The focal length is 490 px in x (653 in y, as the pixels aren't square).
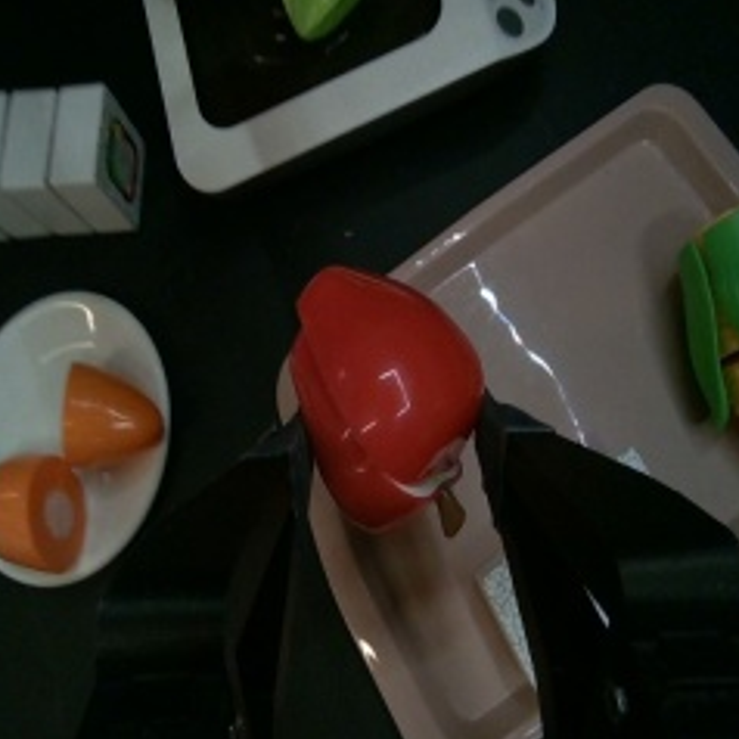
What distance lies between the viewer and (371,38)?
0.234m

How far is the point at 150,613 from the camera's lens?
0.070 metres

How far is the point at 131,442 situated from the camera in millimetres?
200

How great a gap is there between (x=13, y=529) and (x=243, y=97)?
0.565 ft

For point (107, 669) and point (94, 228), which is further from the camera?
point (94, 228)

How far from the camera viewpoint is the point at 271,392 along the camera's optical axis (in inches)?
8.78

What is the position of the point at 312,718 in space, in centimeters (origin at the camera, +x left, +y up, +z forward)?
(2.3, -10.5, 19.4)

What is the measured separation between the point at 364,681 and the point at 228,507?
5.09 inches

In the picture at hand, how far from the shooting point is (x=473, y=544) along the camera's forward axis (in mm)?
202

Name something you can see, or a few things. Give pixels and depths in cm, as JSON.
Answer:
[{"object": "apple", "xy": [386, 395], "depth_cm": 11.4}, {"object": "plate", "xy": [591, 256], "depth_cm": 22.4}]

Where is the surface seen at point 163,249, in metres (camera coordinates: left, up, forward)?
(0.103, 0.045, 0.243)

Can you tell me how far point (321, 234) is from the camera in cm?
23.8

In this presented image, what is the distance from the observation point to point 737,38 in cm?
24.0

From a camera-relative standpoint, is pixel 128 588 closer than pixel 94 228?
Yes

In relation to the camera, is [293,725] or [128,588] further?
[293,725]

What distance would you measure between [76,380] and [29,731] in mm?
114

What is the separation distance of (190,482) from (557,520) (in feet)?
0.563

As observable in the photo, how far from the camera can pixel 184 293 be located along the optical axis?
23.8 cm
